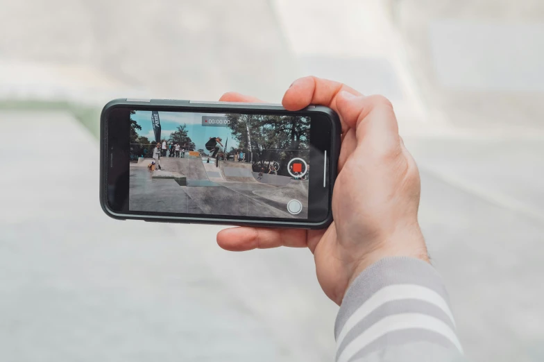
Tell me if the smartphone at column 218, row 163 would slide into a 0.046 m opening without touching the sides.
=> no
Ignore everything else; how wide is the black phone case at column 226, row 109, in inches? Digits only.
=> 3.0
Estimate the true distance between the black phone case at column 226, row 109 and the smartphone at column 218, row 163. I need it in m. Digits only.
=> 0.035
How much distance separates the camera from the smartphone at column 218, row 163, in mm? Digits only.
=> 468
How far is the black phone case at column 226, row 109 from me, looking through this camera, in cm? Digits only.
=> 46.5
